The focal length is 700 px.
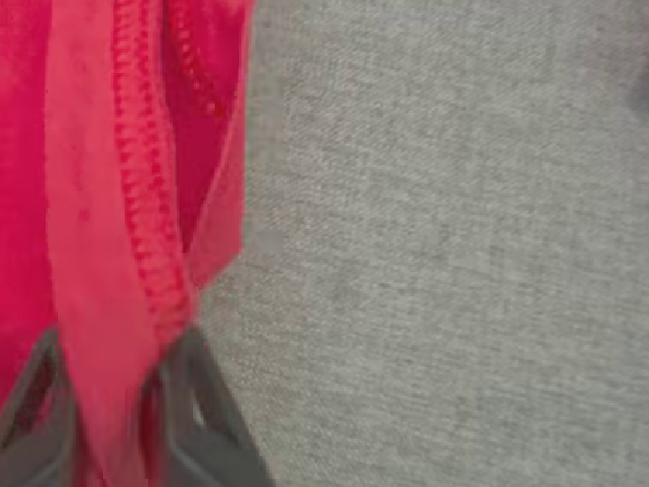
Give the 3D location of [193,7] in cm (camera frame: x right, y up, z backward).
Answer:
(-2.4, 4.4, -13.2)

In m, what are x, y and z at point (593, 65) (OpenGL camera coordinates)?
(0.050, 0.035, -0.160)

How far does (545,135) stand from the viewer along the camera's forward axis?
154 mm

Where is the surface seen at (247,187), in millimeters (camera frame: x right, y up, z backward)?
(-15, 11, -139)

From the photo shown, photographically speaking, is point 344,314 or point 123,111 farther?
point 344,314

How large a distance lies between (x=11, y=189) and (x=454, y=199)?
0.279 feet

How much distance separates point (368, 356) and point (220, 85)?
0.189 feet

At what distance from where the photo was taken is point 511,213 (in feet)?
0.489

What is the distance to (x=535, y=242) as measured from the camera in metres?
0.149

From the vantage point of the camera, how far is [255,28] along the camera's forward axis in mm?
147

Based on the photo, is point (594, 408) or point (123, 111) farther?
point (594, 408)

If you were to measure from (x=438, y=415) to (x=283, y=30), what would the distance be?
81 millimetres

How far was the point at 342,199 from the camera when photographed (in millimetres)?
142

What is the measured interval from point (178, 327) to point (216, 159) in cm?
4.1

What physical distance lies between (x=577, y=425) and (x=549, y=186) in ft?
0.147

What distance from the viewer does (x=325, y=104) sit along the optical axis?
146mm

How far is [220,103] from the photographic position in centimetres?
13.2

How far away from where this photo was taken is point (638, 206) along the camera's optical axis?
155 mm

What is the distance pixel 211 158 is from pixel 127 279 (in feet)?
0.128

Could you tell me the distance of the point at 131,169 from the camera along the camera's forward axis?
0.105 m
